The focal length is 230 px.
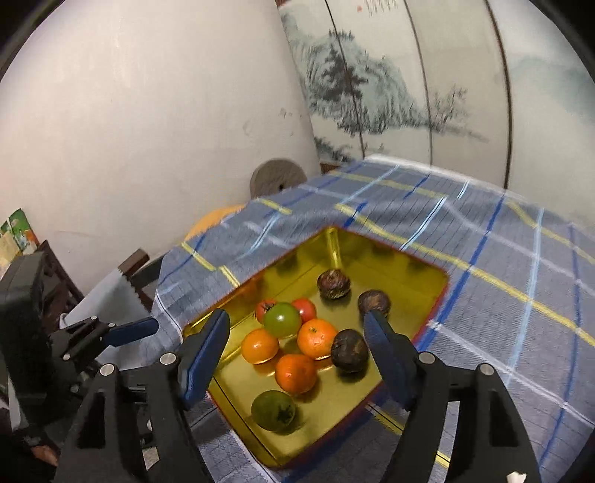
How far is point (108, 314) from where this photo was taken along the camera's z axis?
0.663 meters

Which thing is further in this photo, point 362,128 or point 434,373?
point 362,128

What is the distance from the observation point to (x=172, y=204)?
1.437 meters

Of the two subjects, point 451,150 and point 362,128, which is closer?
point 451,150

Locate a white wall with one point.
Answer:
(149, 112)

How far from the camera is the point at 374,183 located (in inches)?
19.76

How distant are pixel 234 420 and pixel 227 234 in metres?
0.318

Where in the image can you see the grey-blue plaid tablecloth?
(502,260)

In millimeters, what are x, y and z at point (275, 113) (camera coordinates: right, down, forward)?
(-162, -1057, 1505)

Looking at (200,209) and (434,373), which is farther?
(200,209)

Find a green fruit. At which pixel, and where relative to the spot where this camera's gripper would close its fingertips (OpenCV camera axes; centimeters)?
(273,411), offset (-1.9, 8.8, 1.8)

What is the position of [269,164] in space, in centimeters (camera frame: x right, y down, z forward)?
(-19.3, -64.1, 157.2)

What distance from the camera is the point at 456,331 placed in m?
0.186

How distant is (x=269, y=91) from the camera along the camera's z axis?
1390mm

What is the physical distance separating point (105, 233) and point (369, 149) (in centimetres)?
191.6

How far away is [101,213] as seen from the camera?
1.157 metres

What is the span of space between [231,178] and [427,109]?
1353 mm

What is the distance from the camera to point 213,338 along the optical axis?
9.1 centimetres

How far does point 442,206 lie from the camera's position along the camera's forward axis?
12.52 inches

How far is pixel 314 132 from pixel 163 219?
4.342 ft

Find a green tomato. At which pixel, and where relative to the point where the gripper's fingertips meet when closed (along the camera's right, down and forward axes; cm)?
(282,320), offset (-1.4, 2.6, 7.6)
